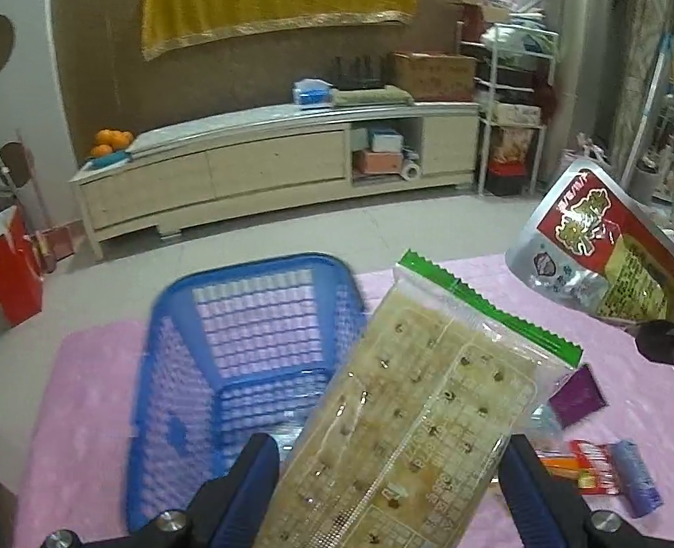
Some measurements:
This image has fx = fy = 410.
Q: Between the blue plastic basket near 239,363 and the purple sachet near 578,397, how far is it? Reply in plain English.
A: The segment joining the purple sachet near 578,397 and the blue plastic basket near 239,363 has a length of 35.1 centimetres.
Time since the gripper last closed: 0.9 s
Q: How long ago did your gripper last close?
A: Your gripper last closed 0.9 seconds ago.
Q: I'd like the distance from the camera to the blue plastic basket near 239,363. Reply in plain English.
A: From the viewpoint of this photo, the blue plastic basket near 239,363 is 41.4 centimetres away.
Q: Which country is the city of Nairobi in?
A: Kenya
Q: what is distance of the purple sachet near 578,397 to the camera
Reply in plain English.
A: From the lens, the purple sachet near 578,397 is about 34.6 centimetres away.
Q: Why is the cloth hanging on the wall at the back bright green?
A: The cloth hanging at the back isn't green; it's a golden yellow.
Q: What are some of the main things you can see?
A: A basket, snack packets, a low cabinet and oranges
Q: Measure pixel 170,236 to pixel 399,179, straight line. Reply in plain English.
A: The distance separating pixel 170,236 and pixel 399,179 is roughly 99.1 centimetres.
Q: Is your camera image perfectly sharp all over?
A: No, the picture is somewhat soft and grainy, with parts of it blurred.
